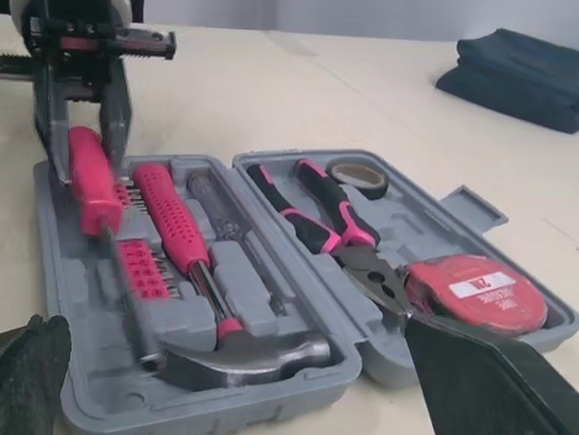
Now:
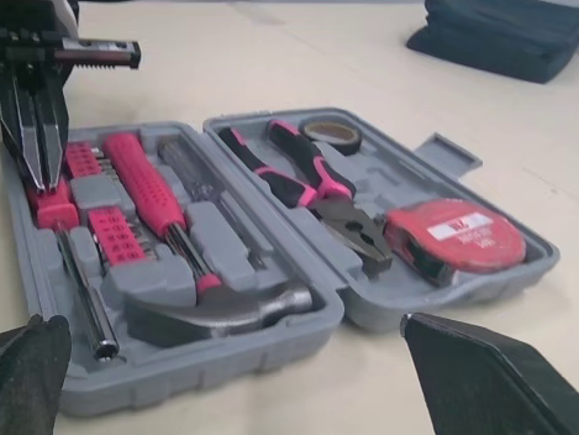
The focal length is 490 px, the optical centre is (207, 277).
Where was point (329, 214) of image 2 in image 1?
[351, 262]
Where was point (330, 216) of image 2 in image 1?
[352, 265]
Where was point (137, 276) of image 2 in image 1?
[160, 315]
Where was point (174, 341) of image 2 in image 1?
[192, 386]
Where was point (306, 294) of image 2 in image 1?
[325, 347]
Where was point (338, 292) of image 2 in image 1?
[357, 346]
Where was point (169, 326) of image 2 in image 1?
[188, 370]
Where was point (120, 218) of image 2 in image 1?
[146, 252]
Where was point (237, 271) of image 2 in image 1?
[258, 316]
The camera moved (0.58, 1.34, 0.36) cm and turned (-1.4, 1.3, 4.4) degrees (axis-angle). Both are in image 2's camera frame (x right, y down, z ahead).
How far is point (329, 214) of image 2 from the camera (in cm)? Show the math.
Match in image 1: (351, 262)
Lens distortion: small
With the camera's turn undone = (351, 262) rotated by (1.4, -1.3, -4.4) degrees = (337, 240)
Shift in y = 240 − 214 = 26 px
Pixels from centre = 240 − 277 = -37 px
Depth = (focal length × move down − pixels from centre × move ahead) / shift = (490 × 1.34 − (-37) × 0.36) / 26 = (656.6 − (-13.32)) / 26 = 669.92 / 26 = 25.8 cm
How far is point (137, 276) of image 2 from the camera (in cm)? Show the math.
Match in image 1: (160, 315)
Lens distortion: small
With the camera's turn undone = (160, 315) rotated by (1.4, -1.3, -4.4) degrees = (151, 307)
Shift in y = 307 − 276 = 31 px
Pixels from centre = 307 − 277 = 30 px
Depth = (focal length × move down − pixels from centre × move ahead) / shift = (490 × 1.34 − 30 × 0.36) / 31 = (656.6 − 10.8) / 31 = 645.8 / 31 = 20.8 cm
